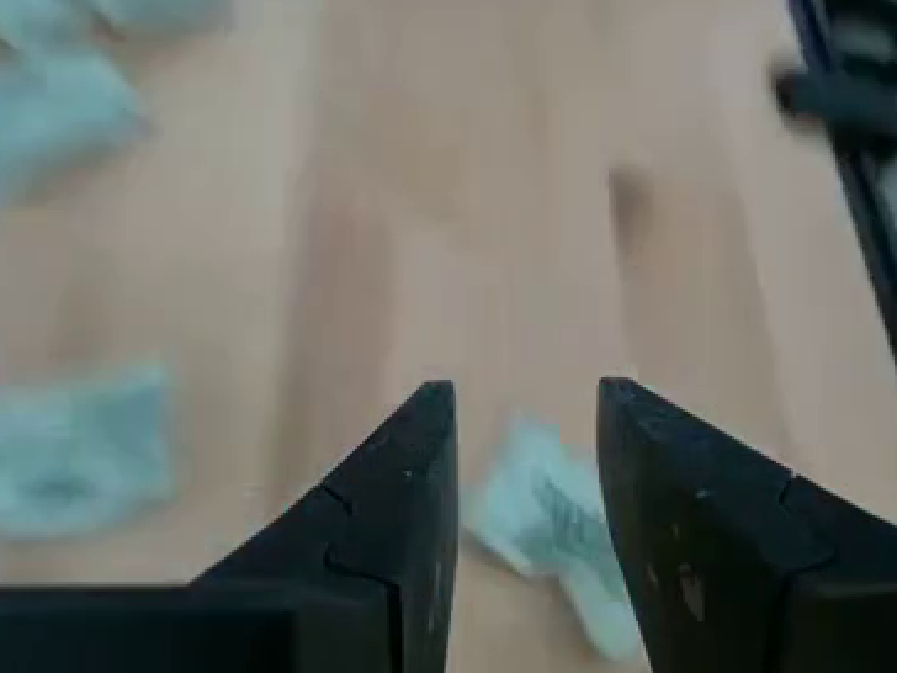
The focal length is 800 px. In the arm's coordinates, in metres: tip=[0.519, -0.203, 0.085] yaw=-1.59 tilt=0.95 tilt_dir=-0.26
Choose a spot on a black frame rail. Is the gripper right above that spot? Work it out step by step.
Black frame rail: pixel (885, 279)
Spot straight below the gripper: (382, 537)
Offset right in the image ≈ 0.160 m
Offset up in the image ≈ 0.089 m
Image right, in the arm's axes = (cos(yaw), sin(yaw)) = (cos(-1.59), sin(-1.59)) = (-0.019, -1.000)
Image up, in the arm's axes = (-sin(yaw), cos(yaw)) = (1.000, -0.019)
Move = offset right * image right + offset up * image up = 0.160 * (-0.019, -1.000) + 0.089 * (1.000, -0.019) = (0.086, -0.162) m
Goal = tip + move = (0.519, -0.203) + (0.086, -0.162) = (0.605, -0.365) m
Length of the move = sqrt(0.086^2 + (-0.162)^2) = 0.183 m
Lined up (within 0.02 m)? 0.183 >= 0.02, so no
